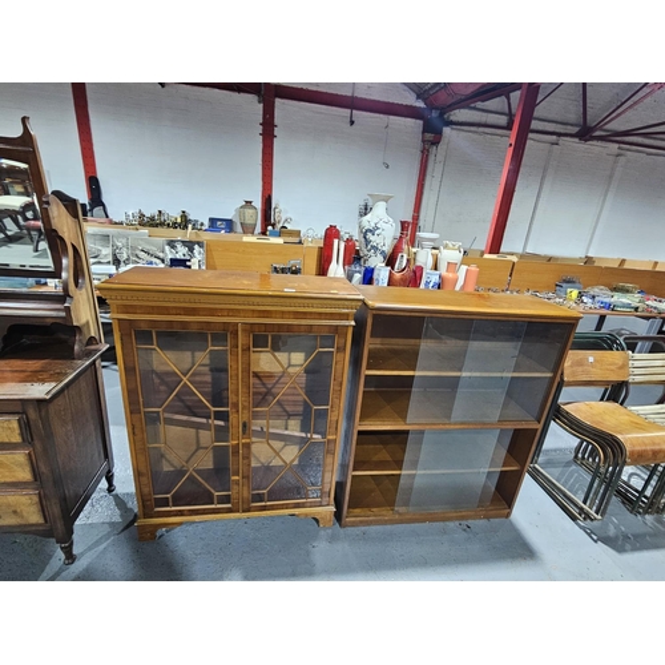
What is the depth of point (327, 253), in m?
2.104
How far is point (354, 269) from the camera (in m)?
2.053
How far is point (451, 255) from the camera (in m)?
2.008
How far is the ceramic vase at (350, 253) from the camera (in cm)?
209.2
